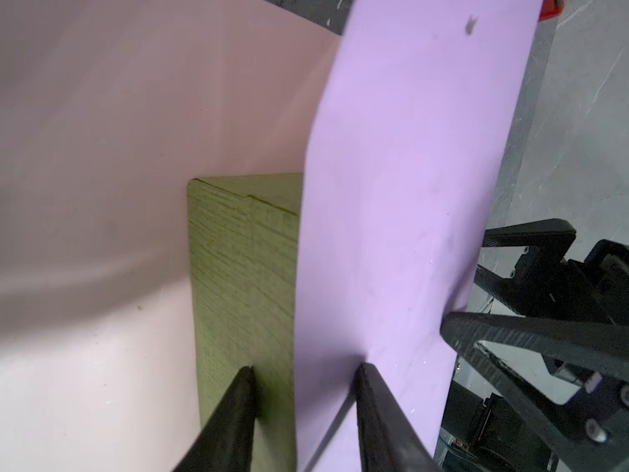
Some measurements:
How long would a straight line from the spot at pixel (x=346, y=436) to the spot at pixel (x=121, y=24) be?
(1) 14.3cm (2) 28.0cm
(1)
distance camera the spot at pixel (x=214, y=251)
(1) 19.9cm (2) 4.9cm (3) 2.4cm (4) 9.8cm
(4)
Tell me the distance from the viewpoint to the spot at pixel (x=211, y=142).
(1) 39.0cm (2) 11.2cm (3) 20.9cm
(2)
